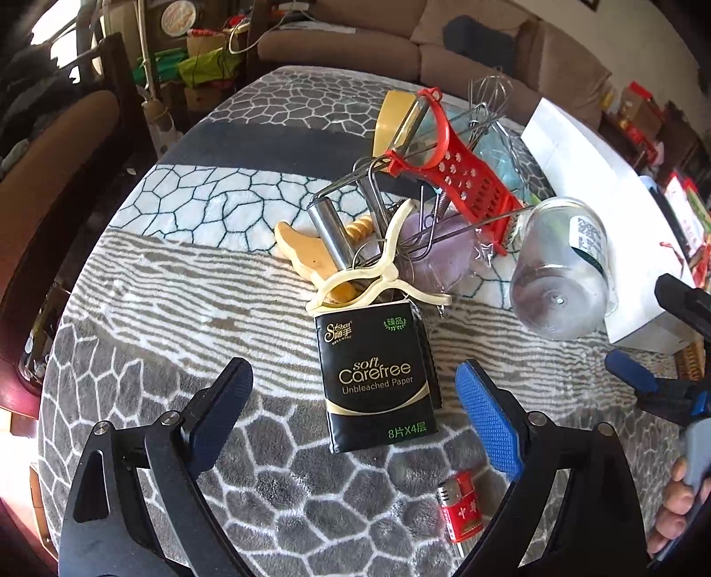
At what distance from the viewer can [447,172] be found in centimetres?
16.7

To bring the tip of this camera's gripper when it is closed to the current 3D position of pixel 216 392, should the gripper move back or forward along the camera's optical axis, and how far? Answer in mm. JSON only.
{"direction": "back", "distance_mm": 48}

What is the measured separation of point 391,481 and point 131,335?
0.189 meters

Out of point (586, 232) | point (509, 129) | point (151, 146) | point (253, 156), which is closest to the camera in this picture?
point (586, 232)

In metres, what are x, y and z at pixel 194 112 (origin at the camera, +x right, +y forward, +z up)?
(-0.795, 0.996, 0.870)

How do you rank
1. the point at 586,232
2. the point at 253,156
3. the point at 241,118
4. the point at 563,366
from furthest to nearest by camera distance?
the point at 241,118, the point at 253,156, the point at 563,366, the point at 586,232

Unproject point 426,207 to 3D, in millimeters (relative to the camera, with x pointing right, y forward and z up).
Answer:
(56, 199, 60)

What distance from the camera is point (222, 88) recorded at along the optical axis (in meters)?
0.882

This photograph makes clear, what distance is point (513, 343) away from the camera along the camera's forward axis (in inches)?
7.19

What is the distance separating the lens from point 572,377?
17.4cm

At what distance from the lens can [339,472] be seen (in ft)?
0.412

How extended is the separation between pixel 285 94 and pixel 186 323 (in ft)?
1.179

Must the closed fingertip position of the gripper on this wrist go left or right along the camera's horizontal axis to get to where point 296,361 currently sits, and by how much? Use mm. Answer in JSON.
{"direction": "left", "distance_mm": 33}

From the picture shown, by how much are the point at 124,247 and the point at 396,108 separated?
0.887ft

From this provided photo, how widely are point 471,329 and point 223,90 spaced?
4.349ft

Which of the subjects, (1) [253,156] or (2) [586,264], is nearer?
(2) [586,264]

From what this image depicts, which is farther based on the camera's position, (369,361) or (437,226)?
(437,226)

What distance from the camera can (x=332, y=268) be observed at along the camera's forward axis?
0.173 metres

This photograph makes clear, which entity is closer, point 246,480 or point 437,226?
point 246,480

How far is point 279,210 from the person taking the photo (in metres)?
0.210

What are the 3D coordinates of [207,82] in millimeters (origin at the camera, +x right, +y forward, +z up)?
(-651, 841, 913)

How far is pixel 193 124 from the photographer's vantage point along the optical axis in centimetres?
94.7

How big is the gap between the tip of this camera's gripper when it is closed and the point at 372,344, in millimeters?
12

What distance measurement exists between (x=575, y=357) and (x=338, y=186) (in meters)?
0.248

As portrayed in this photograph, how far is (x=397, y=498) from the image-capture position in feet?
0.396

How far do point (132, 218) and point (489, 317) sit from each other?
316 millimetres

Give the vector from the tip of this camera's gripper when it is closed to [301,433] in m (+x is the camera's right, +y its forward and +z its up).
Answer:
(-0.028, 0.003, -0.047)
